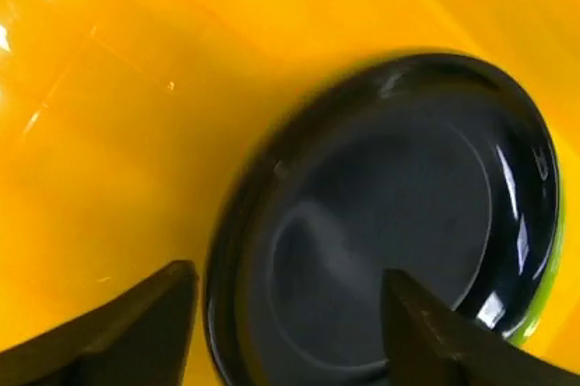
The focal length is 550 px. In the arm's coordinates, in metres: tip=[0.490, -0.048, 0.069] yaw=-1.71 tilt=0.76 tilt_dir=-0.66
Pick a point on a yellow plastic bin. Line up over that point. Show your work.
Yellow plastic bin: pixel (85, 43)
Spot straight below the gripper: (255, 253)
Gap right in the image ≈ -0.043 m
Gap up in the image ≈ 0.063 m
Image right, in the arm's axes = (cos(yaw), sin(yaw)) = (cos(-1.71), sin(-1.71)) = (-0.139, -0.990)
Image up, in the arm's axes = (-sin(yaw), cos(yaw)) = (0.990, -0.139)
Move = gap right · image right + gap up · image up = -0.043 · (-0.139, -0.990) + 0.063 · (0.990, -0.139) = (0.068, 0.034) m
Goal = tip + move = (0.490, -0.048) + (0.068, 0.034) = (0.558, -0.014) m
Length of the move = √(0.068² + 0.034²) = 0.076 m
Already lined up (within 0.02 m)? 0.076 ≥ 0.02, so no
